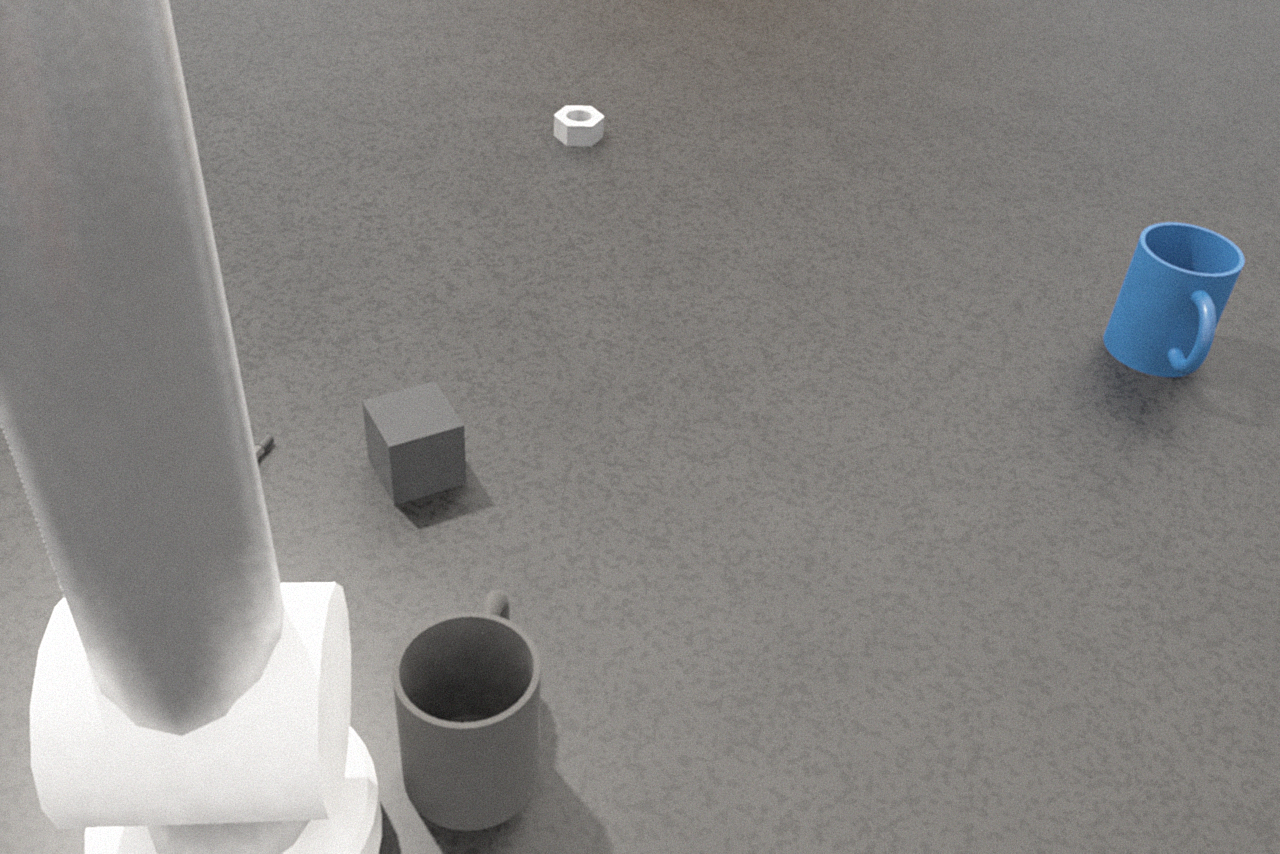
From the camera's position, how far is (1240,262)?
85.6 cm

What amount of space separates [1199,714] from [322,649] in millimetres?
465

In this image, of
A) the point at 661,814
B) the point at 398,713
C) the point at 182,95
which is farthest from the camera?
the point at 661,814

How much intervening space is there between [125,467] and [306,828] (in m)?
0.235

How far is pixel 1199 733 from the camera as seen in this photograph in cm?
65.2

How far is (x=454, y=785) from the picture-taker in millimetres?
560

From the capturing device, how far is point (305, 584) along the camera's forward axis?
19.85 inches

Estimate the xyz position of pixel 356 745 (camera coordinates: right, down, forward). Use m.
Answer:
(-0.131, 0.147, 0.574)

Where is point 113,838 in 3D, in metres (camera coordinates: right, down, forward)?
(-0.225, 0.176, 0.531)

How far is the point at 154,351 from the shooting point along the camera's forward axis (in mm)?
353

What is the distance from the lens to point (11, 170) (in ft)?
0.994

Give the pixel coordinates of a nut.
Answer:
[578,126]

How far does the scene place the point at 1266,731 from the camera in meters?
0.656

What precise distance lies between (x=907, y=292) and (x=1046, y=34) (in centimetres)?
58.6

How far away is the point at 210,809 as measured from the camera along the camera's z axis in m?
0.472

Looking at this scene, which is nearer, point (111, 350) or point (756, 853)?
point (111, 350)

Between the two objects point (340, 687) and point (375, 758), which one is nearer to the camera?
point (340, 687)

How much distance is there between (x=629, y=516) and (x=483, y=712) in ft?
0.557
